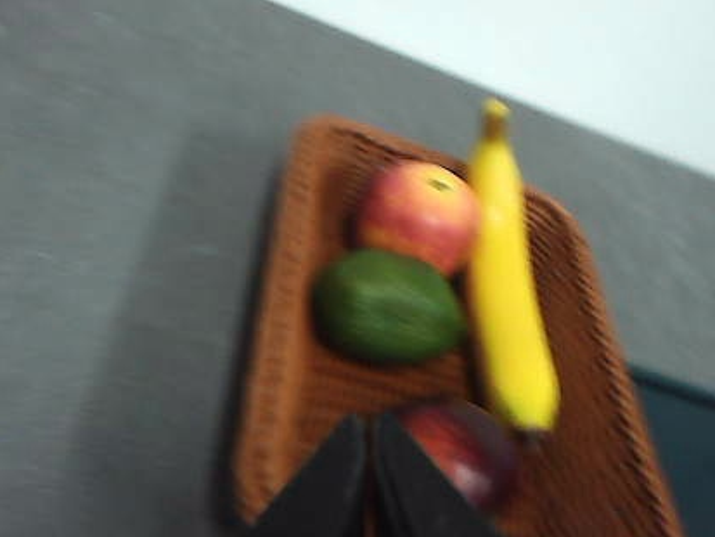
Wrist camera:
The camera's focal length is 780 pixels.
**Question:** If you stood behind the lens, would the banana at pixel x=511, y=286 be on your right compared to the green fruit at pixel x=390, y=309? Format: JSON
**Answer:** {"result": "yes"}

**Question:** Suppose the photo is turned upside down. Does the green fruit at pixel x=390, y=309 end up nearer the top than the apple at pixel x=418, y=215? Format: JSON
**Answer:** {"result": "yes"}

**Question:** If the photo were flipped vertically, which side would the banana at pixel x=511, y=286 be on, left or right? Format: JSON
**Answer:** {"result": "right"}

